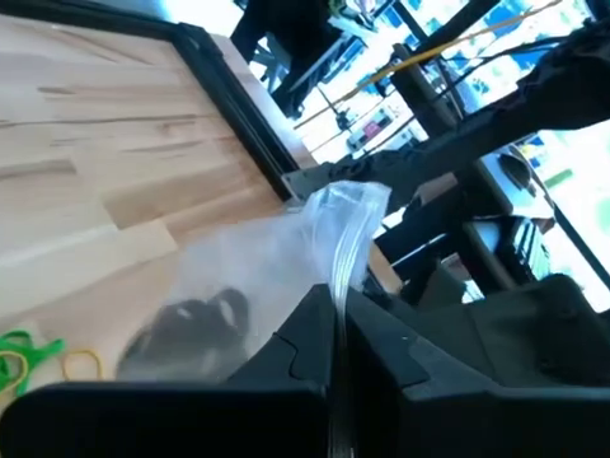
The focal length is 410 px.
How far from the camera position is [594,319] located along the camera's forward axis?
14.0 centimetres

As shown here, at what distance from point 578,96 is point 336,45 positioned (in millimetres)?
1999

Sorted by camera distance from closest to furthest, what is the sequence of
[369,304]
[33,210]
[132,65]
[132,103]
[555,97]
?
[369,304], [33,210], [555,97], [132,103], [132,65]

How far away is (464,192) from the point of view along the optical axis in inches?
33.49

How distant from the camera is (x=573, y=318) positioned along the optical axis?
5.66 inches

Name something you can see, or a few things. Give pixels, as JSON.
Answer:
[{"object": "clear plastic bag", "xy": [253, 274]}]

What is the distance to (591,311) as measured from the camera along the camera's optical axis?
0.14 m

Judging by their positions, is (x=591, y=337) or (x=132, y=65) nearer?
(x=591, y=337)

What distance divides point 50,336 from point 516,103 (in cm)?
46.4

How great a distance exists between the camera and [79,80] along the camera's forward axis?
449 mm

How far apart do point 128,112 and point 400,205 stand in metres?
0.36

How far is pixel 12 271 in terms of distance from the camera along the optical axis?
296mm

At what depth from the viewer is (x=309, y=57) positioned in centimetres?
228.3

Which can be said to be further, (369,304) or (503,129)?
(503,129)

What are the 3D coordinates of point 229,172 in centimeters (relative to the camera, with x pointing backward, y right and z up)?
(-56.4, -10.5, 7.8)

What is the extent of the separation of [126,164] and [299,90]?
2.16m

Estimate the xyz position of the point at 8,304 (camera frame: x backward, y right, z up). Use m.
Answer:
(-0.283, -0.215, -0.055)

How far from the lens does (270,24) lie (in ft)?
7.70
